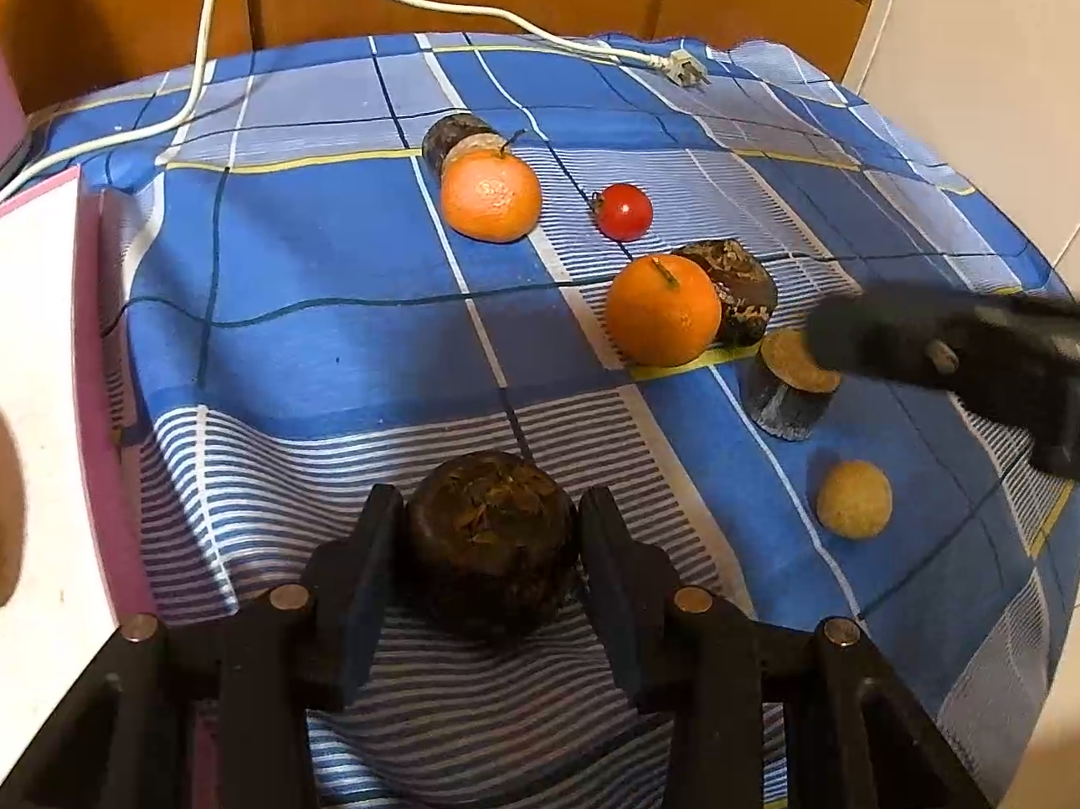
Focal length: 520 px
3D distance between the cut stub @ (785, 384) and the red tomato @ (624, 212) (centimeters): 10.2
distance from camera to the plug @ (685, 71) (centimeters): 37.1
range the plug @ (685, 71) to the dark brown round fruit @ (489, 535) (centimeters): 43.2
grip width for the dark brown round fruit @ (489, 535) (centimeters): 3.4
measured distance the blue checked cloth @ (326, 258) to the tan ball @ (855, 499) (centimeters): 20.4
